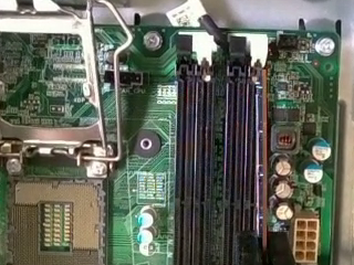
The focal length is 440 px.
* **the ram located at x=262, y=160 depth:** 174 mm
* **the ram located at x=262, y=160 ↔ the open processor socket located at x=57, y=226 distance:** 92 mm
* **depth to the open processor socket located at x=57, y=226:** 196 mm
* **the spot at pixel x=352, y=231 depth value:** 193 mm
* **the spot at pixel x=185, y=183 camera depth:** 183 mm
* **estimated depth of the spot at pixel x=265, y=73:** 172 mm
